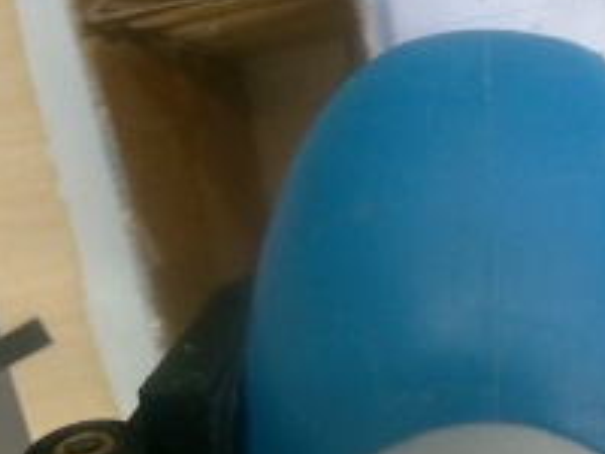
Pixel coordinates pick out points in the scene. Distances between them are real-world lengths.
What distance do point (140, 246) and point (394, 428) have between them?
207 millimetres

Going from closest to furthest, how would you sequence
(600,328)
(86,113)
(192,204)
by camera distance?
(600,328)
(192,204)
(86,113)

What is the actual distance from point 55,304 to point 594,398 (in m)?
0.458

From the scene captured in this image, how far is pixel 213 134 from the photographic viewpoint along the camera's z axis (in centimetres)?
34.3

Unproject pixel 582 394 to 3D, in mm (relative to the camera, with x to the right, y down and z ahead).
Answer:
(29, 17, 63)

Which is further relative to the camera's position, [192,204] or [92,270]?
[92,270]

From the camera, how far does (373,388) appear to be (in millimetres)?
68

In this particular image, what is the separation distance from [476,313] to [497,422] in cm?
1.1

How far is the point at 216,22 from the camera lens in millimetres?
295

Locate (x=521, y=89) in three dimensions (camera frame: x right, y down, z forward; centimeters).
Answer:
(2.6, -1.7, 7.7)

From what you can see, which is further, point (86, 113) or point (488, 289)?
point (86, 113)

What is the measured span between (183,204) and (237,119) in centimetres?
10.2

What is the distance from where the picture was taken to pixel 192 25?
0.961 ft

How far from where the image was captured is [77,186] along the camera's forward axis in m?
0.447

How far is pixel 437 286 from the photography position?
0.069 m

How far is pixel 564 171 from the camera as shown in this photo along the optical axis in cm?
7.1

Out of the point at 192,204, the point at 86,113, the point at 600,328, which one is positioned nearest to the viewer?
the point at 600,328

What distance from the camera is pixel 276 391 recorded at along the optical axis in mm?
75

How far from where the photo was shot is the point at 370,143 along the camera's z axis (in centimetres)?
7.9

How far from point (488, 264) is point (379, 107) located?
0.025 meters

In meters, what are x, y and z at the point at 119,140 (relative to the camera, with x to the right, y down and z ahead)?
(-0.066, -0.031, 0.257)

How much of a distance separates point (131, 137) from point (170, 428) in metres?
0.208

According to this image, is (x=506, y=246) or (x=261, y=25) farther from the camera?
(x=261, y=25)
